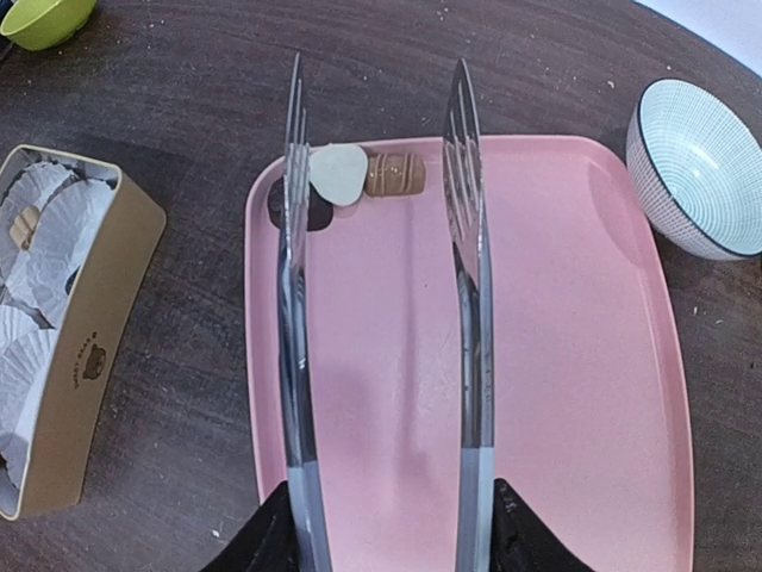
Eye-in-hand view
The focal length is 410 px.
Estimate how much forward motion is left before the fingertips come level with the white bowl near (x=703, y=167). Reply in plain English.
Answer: Moving straight along its axis, the tool tip reaches the level of the white bowl near (x=703, y=167) after 14.8 centimeters.
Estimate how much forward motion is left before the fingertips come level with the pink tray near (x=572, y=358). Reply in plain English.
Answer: Moving straight along its axis, the tool tip reaches the level of the pink tray near (x=572, y=358) after 9.5 centimeters.
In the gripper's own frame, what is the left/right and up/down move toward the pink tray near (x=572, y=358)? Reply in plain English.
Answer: Aligning the claw with the pink tray near (x=572, y=358) in the gripper frame takes 9.2 centimeters right and 2.3 centimeters down.
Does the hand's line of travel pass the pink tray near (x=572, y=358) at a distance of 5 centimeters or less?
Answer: No.
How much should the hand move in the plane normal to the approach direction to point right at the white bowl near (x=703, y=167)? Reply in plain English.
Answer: The alignment correction needed for the white bowl near (x=703, y=167) in the end effector's frame is 20.0 centimeters right and 7.6 centimeters up.
